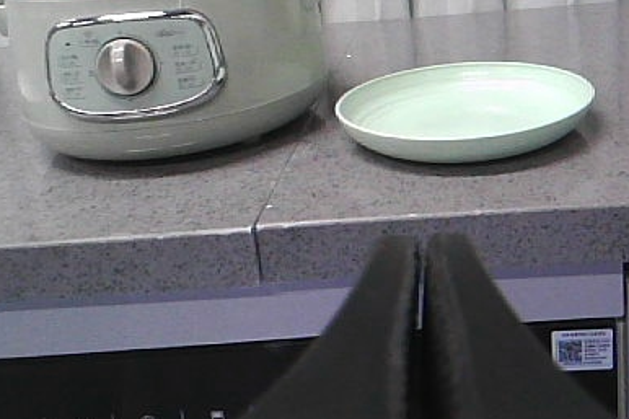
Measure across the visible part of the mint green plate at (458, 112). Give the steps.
Real span ≈ 18.8 cm
Edges: (336, 112), (585, 112)
Apparent span = 585 - 336 = 249 px
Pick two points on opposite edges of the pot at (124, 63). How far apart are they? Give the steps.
Real span ≈ 22.7 cm
Edges: (18, 79), (321, 34)
Apparent span = √((321 - 18)² + (79 - 34)²) = 306 px
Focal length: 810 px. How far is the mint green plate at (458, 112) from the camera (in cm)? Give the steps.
Distance from the camera = focal length · real span / apparent span = 810 · 18.8 / 249 = 61.2 cm
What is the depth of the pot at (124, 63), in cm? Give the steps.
Distance from the camera = focal length · real span / apparent span = 810 · 22.7 / 306 = 60.1 cm
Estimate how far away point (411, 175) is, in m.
0.55
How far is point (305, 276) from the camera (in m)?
0.50
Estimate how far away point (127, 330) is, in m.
0.53
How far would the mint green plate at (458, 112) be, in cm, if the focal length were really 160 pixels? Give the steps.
Distance from the camera = focal length · real span / apparent span = 160 · 18.8 / 249 = 12.1 cm
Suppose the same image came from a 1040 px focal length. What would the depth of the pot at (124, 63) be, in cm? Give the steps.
Distance from the camera = focal length · real span / apparent span = 1040 · 22.7 / 306 = 77.2 cm
